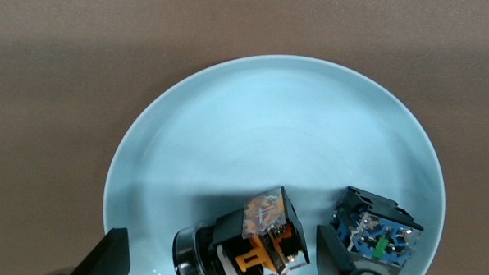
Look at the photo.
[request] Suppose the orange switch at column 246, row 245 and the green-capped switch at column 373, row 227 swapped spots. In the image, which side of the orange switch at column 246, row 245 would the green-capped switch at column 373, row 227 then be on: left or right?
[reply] Left
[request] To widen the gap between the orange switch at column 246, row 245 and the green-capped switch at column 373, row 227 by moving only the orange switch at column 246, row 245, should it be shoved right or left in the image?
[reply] Left
